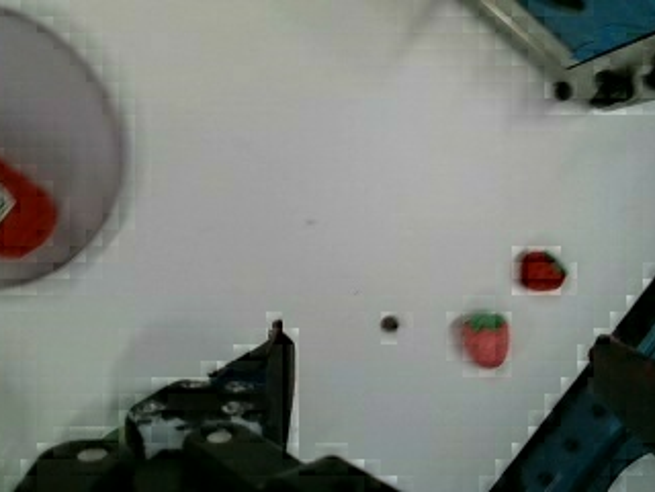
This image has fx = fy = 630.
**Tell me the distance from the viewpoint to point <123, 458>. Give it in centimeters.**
about 9.6 centimeters

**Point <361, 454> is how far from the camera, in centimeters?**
about 45.8 centimeters

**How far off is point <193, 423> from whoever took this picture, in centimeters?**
about 11.0 centimeters

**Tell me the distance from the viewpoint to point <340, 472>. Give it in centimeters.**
about 8.4 centimeters

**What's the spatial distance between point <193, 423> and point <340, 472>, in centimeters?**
about 3.6 centimeters

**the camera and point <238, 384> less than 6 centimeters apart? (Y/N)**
N

